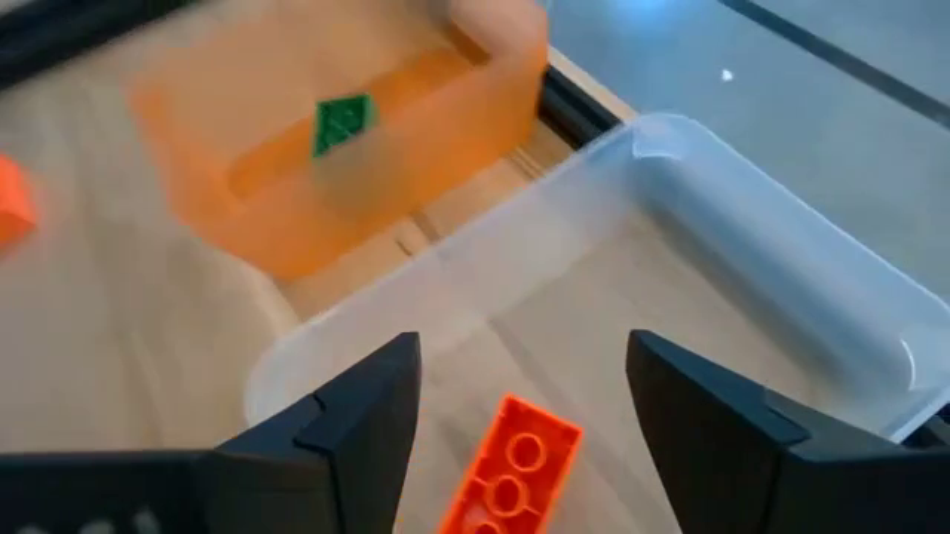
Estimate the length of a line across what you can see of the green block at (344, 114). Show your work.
Physical size ≈ 3.6 cm
Edges: (315, 132), (369, 99)
Size in the image = √((369 - 315)² + (132 - 99)²) = 63 px
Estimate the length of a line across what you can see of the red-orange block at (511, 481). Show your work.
Physical size ≈ 3.0 cm
Edges: (474, 463), (554, 502)
Size in the image = √((554 - 474)² + (502 - 463)²) = 89 px
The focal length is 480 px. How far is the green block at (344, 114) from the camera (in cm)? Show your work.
Distance from the camera = focal length · physical size / size in the image = 480 · 3.6 / 63 = 27.4 cm
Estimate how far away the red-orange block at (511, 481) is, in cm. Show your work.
Distance from the camera = focal length · physical size / size in the image = 480 · 3.0 / 89 = 16.2 cm
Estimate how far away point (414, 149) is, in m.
0.226
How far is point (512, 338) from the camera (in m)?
0.217
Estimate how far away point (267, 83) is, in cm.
28.1
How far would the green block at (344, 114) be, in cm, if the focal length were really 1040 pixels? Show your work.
Distance from the camera = focal length · physical size / size in the image = 1040 · 3.6 / 63 = 59.4 cm
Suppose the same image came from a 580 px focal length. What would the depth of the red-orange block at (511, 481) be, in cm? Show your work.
Distance from the camera = focal length · physical size / size in the image = 580 · 3.0 / 89 = 19.6 cm
